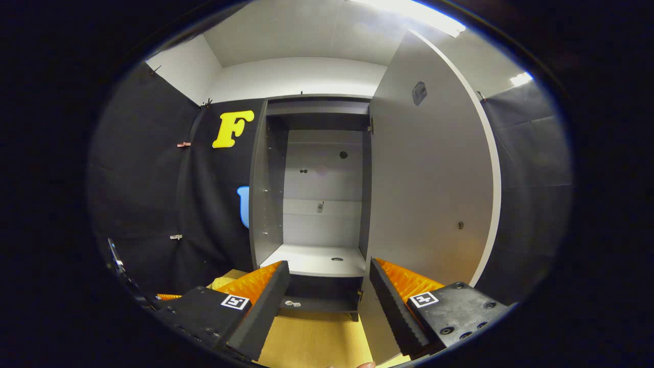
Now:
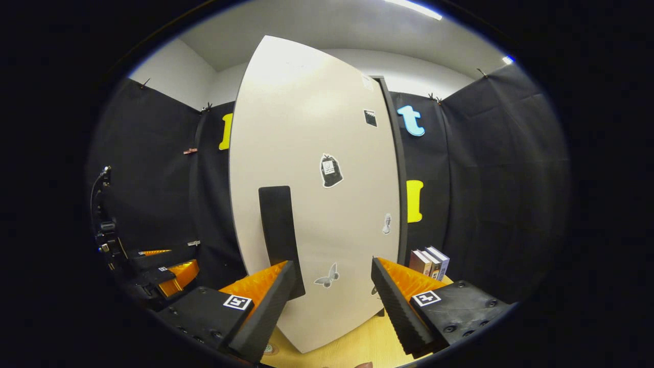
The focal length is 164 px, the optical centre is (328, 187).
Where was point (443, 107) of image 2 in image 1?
hidden
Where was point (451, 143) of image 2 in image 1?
hidden
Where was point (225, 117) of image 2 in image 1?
[223, 116]
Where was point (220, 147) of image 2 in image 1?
[215, 145]
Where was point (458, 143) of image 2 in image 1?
hidden
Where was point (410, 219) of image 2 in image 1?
hidden
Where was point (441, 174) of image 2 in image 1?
hidden
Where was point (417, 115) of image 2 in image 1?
hidden
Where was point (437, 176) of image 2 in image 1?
hidden
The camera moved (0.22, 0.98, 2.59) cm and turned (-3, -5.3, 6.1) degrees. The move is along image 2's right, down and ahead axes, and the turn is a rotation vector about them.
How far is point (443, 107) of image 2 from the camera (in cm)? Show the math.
In image 1: hidden, so can't triangulate
Depth by eye ~ 86.7 cm
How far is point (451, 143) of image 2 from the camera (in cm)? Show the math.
In image 1: hidden, so can't triangulate
Depth by eye ~ 84.7 cm
